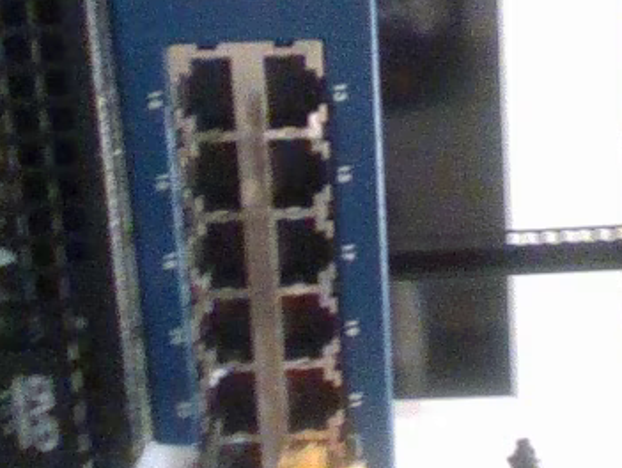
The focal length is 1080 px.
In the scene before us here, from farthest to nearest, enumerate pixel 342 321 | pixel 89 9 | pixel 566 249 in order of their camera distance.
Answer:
pixel 566 249 → pixel 342 321 → pixel 89 9

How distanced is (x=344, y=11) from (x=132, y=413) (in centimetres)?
7.7

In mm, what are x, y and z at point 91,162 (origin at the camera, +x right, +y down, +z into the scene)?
(-35, -11, 175)

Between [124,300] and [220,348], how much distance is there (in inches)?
0.83

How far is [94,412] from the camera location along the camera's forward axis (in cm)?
18.6

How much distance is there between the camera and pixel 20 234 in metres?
0.178

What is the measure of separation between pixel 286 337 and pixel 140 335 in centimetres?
2.6

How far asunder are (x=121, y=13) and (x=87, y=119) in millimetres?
19

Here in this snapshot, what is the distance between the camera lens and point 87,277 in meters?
0.180

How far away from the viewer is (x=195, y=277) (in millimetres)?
191

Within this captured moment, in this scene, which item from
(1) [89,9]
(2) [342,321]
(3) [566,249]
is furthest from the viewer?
(3) [566,249]

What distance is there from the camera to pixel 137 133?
18.3 centimetres

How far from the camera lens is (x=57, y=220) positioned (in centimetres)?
17.8

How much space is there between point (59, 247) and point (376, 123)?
5.6cm

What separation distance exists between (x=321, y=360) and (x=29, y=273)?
0.173 feet

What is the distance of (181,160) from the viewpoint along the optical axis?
7.29 inches

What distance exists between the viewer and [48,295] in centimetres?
18.1

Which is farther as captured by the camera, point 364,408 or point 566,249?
point 566,249

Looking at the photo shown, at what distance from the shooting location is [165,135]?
18.3cm

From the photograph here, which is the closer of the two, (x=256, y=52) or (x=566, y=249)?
(x=256, y=52)

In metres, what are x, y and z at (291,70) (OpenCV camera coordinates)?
(-0.003, -0.027, 0.181)

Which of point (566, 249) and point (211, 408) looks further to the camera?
point (566, 249)

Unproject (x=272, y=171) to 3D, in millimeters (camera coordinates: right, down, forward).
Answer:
(-7, -11, 187)
